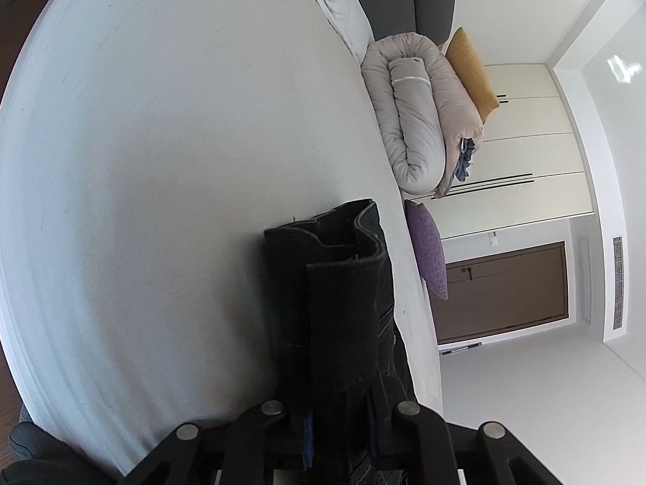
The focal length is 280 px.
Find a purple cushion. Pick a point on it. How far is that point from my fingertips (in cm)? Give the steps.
Where the fingertips would meet: at (337, 352), depth ≈ 13.1 cm
Purple cushion: at (424, 231), depth ≈ 107.5 cm
Ahead = object depth - fingertip depth = 107.5 - 13.1 = 94.4 cm
Right of the fingertips ≈ 34.1 cm
Down from the fingertips ≈ -21.8 cm
Total distance = √(ahead² + right² + down²) = √(94.4² + 34.1² + (-21.8)²) = 102.7 cm
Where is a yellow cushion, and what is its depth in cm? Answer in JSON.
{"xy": [462, 55], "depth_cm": 77.1}
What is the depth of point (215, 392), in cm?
8.7
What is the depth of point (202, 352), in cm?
8.7
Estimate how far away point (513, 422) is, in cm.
161.4
